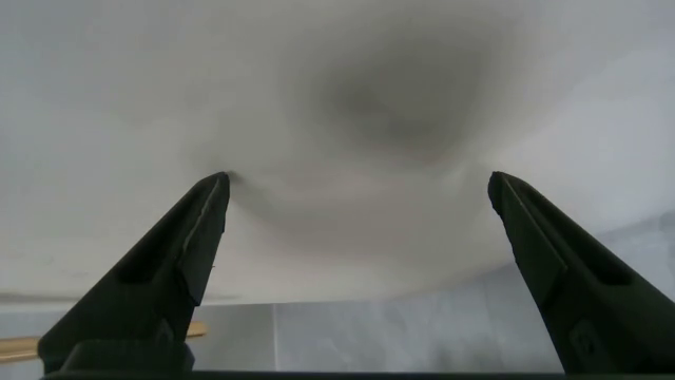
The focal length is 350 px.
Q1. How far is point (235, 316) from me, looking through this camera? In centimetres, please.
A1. around 79.3 centimetres

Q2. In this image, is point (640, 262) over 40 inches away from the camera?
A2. no

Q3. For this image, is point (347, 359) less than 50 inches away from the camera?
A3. yes

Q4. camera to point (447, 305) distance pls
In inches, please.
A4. around 25.8 inches

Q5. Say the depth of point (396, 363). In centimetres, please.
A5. around 69.4 centimetres

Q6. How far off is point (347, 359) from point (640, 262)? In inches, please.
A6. around 22.2 inches

